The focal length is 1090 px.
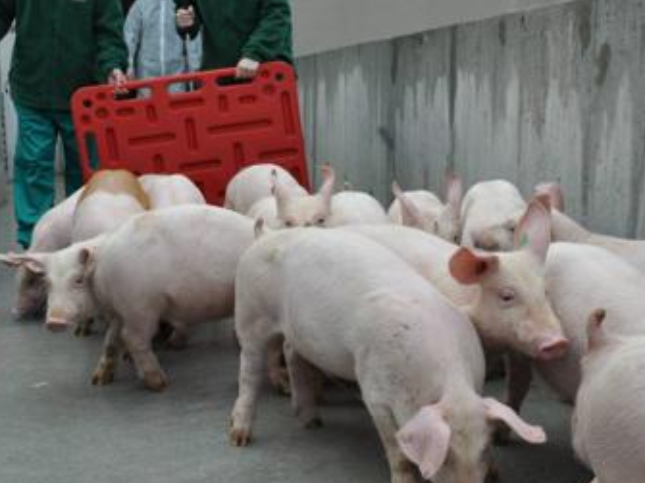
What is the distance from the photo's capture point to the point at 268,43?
5.94 meters

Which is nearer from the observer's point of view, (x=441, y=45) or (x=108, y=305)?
(x=108, y=305)

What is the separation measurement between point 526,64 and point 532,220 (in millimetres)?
1957

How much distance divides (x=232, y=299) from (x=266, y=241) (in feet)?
1.78

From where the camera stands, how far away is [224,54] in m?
6.26

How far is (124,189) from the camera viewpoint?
204 inches

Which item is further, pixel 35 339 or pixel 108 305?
pixel 35 339

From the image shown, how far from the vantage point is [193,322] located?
4247 mm

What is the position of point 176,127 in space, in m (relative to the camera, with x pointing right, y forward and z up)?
(-0.79, 5.94, 0.62)

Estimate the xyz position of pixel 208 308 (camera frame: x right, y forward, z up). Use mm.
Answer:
(-429, 4133, -255)

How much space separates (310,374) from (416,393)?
90 centimetres

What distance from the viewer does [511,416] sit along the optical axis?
2.67 m

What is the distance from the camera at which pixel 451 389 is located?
278 cm

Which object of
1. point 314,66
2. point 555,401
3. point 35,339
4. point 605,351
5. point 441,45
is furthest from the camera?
point 314,66

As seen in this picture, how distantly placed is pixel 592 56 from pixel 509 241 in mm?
895

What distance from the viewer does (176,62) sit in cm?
1036

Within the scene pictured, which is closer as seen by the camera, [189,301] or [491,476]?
[491,476]

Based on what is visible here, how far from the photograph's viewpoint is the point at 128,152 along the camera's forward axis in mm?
5922

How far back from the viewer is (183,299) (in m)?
4.07

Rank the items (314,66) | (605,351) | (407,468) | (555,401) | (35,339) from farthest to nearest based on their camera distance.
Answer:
(314,66) → (35,339) → (555,401) → (407,468) → (605,351)

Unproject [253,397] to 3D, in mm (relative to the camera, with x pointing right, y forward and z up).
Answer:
(-224, 3538, -506)

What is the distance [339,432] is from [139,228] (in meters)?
1.15

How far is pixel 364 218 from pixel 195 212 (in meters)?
0.88
